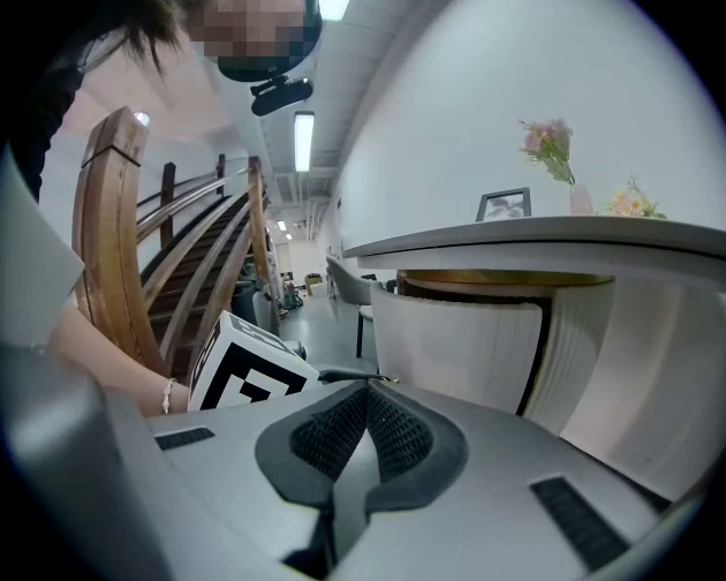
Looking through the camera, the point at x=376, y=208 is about 5.2 feet away.
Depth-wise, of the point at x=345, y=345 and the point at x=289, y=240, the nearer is the point at x=345, y=345.
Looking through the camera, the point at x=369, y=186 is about 5.3 feet away.
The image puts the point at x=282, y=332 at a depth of 7.0 feet.
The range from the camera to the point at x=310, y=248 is 13.8 feet.
